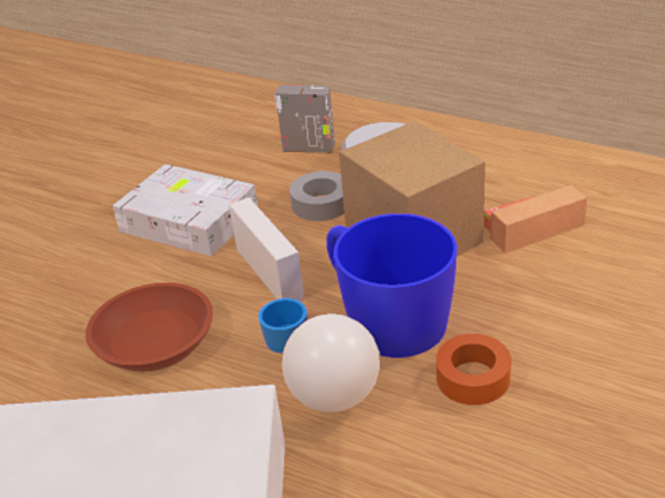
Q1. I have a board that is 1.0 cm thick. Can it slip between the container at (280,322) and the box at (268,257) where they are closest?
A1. Yep.

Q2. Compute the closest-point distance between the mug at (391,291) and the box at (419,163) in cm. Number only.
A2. 1.0

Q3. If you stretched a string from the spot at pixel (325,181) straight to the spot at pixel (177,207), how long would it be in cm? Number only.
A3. 13.9

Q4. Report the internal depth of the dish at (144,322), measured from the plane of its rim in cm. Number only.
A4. 1.6

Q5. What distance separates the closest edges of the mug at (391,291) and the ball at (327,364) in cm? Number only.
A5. 1.2

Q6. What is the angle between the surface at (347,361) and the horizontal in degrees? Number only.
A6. 50

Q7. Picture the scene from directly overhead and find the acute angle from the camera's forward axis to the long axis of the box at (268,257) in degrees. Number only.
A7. 25

